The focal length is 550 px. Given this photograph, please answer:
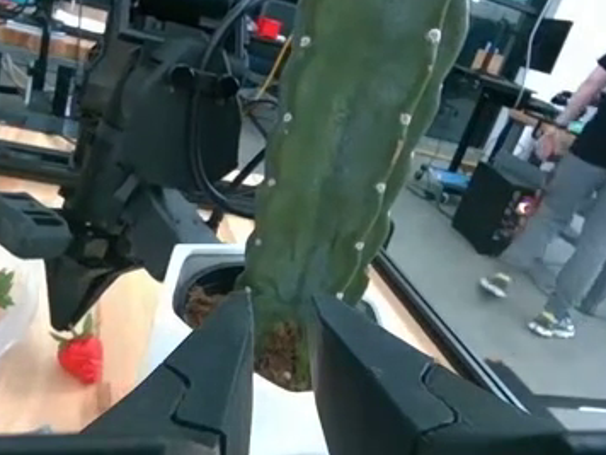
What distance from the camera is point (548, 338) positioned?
2.802 m

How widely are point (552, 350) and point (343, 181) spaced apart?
2.787 meters

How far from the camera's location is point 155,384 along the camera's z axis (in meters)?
0.066

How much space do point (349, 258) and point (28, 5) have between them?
70.98 inches

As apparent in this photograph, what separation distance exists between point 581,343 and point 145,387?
10.355 feet

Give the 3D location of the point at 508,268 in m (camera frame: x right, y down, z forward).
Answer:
(1.209, 0.242, 3.464)

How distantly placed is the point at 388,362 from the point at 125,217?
0.282 metres

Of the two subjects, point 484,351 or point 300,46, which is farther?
point 484,351

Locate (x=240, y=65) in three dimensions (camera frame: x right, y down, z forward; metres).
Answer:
(-0.033, -0.086, 0.292)

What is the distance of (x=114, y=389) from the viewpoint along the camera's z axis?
388 mm

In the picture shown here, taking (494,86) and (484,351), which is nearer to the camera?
(484,351)

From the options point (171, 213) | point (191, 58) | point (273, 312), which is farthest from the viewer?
point (171, 213)

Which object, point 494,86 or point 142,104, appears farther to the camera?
point 494,86

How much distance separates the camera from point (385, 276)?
2.267 feet

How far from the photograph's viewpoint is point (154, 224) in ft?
1.067

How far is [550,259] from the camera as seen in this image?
145.14 inches

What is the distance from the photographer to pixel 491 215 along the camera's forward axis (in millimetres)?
3610

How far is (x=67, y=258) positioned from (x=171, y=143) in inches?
4.52

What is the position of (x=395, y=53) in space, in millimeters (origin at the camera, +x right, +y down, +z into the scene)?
(31, -60, 195)

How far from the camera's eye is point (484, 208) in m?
3.656

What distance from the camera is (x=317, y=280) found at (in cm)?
23.8

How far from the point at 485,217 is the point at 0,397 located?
3569mm

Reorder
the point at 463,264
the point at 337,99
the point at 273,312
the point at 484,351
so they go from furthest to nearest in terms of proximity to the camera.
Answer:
1. the point at 463,264
2. the point at 484,351
3. the point at 273,312
4. the point at 337,99
